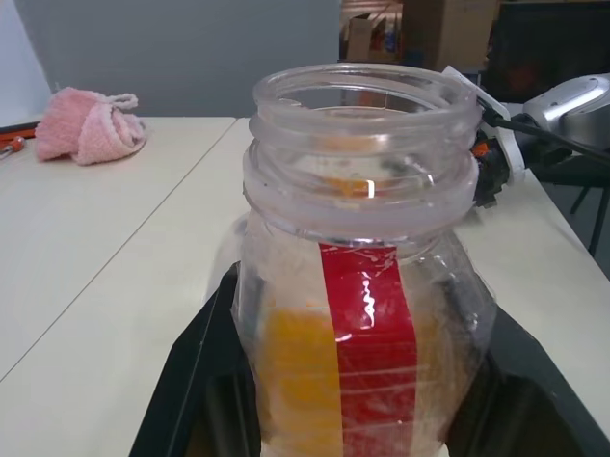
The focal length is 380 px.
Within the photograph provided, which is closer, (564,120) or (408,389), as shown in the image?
(408,389)

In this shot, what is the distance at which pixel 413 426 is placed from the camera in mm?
63

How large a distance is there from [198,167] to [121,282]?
21.8 centimetres

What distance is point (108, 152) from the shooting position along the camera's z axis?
49.4cm

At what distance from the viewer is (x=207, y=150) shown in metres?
0.525

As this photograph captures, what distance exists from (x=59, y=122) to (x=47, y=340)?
354 mm

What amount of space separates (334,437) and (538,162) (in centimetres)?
32.2

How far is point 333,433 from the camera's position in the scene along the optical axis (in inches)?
2.48

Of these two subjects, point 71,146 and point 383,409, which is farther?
point 71,146

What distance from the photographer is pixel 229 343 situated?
2.52 inches

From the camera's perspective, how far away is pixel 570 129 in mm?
291

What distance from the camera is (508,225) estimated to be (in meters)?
0.336

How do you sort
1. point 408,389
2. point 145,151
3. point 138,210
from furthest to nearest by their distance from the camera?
1. point 145,151
2. point 138,210
3. point 408,389

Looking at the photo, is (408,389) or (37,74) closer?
(408,389)

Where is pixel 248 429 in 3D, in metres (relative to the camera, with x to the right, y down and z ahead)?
(-0.010, 0.034, 0.065)

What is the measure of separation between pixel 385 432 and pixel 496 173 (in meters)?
0.293

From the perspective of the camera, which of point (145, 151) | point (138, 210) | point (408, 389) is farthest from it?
point (145, 151)

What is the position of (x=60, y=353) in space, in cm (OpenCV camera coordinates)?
(-16.0, 8.2, 24.8)

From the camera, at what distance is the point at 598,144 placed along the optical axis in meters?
0.289

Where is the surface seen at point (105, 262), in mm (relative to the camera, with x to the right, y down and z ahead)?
(-171, 29, 327)

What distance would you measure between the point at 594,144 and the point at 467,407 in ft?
1.025

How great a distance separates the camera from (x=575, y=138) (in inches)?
11.48

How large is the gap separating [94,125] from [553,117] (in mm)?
495
